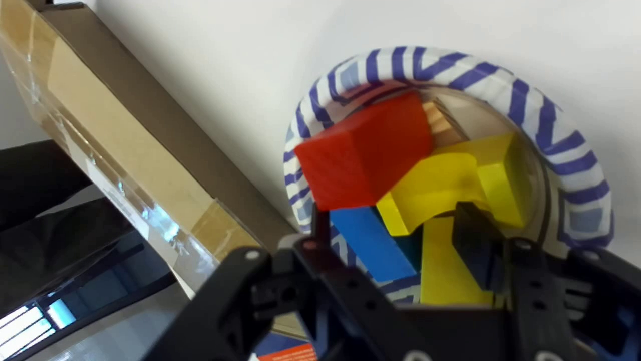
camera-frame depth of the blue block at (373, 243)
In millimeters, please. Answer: About 186 millimeters.
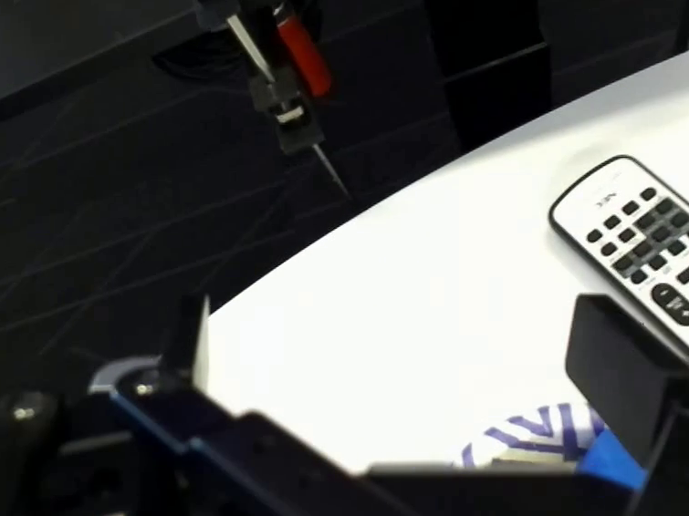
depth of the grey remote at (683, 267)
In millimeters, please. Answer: About 316 millimeters.
